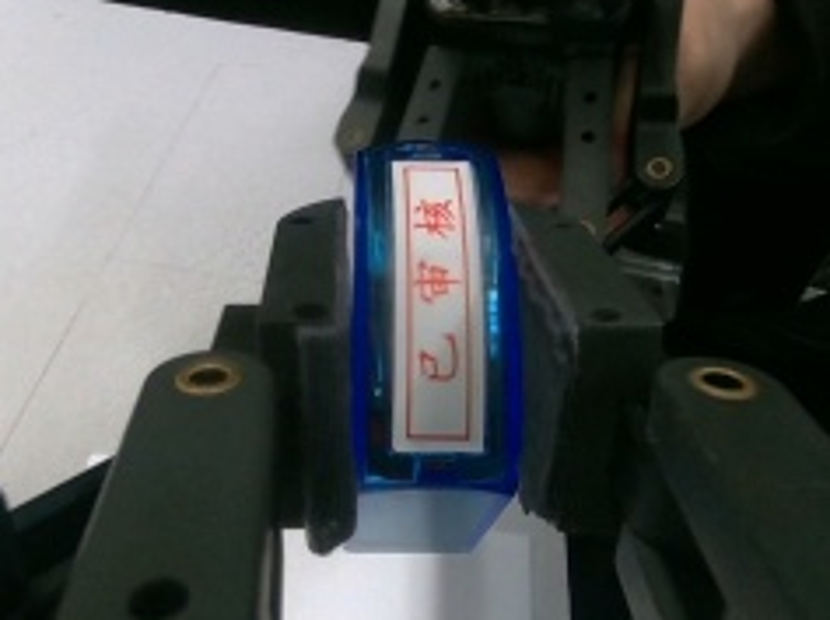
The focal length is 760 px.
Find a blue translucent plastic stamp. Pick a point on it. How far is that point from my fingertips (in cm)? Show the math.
Where the fingertips would meet: pixel (404, 307), depth ~ 10.8 cm
Blue translucent plastic stamp: pixel (436, 317), depth ~ 9.9 cm
Forward = object depth - fingertip depth = 9.9 - 10.8 = -0.9 cm
Right of the fingertips ~ 0.4 cm
Down from the fingertips ~ 0.2 cm
Total distance = sqrt(forward**2 + right**2 + down**2) = sqrt((-0.9)**2 + 0.4**2 + 0.2**2) = 1.0 cm
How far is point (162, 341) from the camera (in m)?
0.307
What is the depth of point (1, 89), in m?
0.420
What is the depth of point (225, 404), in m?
0.075
